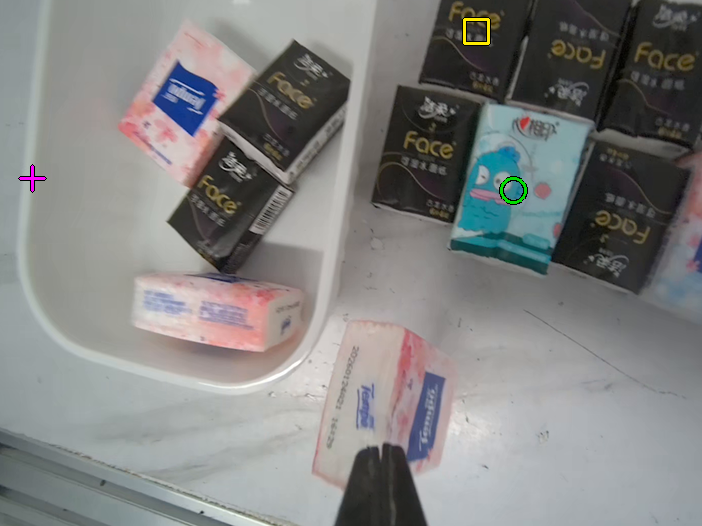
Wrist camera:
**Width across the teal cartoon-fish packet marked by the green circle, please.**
About 0.053 metres across.

